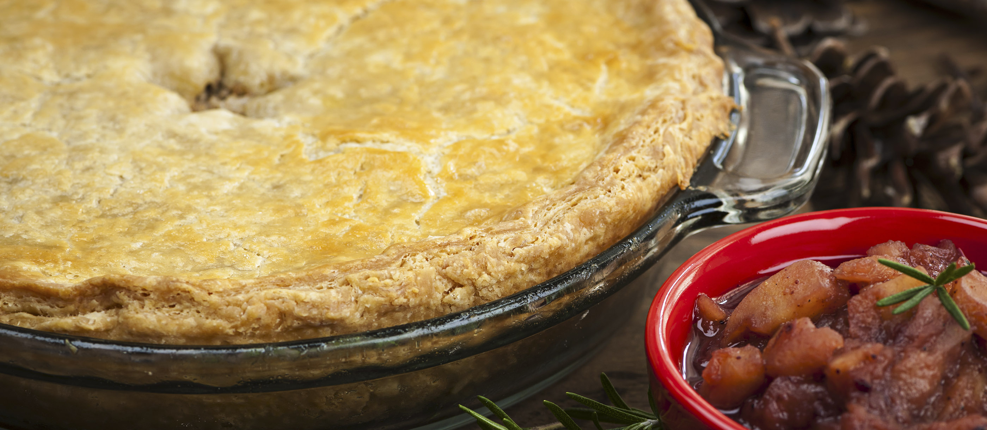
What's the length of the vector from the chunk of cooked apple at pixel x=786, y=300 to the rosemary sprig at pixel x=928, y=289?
About 3.1 cm.

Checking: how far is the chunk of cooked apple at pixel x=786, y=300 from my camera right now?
About 23.4 cm.

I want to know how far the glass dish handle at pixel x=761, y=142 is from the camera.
About 32.8 cm.

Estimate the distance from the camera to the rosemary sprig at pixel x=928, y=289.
About 21.3 cm.

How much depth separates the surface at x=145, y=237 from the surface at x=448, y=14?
About 11.4 cm.

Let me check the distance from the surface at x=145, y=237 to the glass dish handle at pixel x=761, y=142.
About 18.3 cm.

